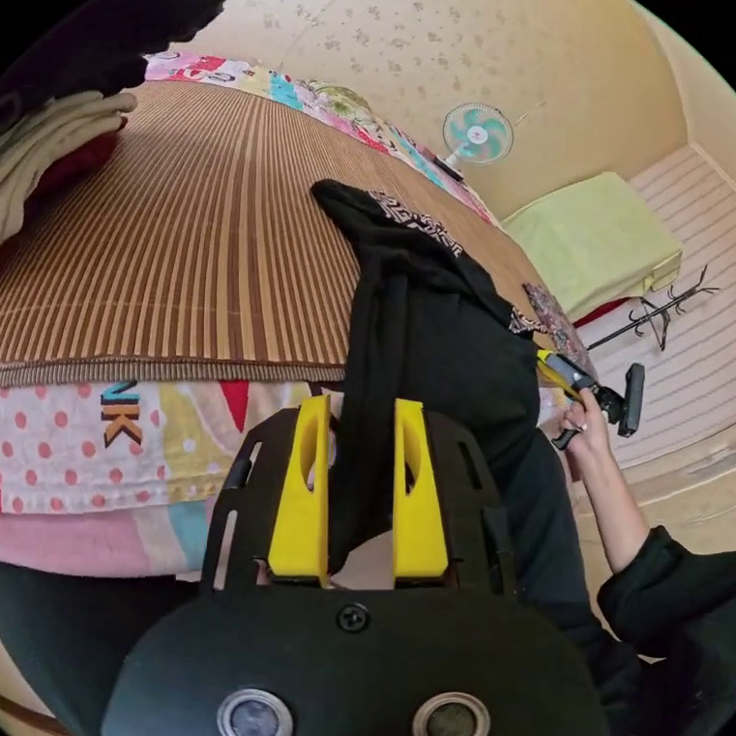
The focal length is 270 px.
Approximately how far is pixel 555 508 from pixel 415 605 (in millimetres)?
373

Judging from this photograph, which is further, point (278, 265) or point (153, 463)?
point (278, 265)

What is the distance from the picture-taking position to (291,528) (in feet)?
0.207

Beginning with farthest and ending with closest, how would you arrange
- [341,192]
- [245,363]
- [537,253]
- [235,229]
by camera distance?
[537,253]
[341,192]
[235,229]
[245,363]

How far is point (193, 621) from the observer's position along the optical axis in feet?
0.110

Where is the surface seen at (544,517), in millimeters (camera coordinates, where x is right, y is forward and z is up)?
(236, 280, -189)

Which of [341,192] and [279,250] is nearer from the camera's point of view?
[279,250]

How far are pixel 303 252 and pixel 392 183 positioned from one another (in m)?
0.438

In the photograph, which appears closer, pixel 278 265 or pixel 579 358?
pixel 278 265

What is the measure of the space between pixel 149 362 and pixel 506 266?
89.7 centimetres

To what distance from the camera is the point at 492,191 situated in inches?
64.39

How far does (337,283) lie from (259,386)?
12.4 centimetres

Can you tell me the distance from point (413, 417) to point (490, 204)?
88.72 inches

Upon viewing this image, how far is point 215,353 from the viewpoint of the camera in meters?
0.139

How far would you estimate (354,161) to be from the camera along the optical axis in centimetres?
48.0

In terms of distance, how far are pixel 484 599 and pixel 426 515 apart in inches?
1.13

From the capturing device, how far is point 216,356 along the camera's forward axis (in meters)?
0.139

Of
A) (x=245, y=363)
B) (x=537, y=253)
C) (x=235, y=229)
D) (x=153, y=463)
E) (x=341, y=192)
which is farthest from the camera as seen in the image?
(x=537, y=253)

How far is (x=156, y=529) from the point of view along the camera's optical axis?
101mm

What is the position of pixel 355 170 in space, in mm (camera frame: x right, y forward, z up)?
(-23, 453, 378)

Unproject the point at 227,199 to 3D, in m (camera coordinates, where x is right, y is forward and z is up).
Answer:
(-0.128, 0.211, 0.161)

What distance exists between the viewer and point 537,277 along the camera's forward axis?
1010 mm

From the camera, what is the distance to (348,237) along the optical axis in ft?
0.935
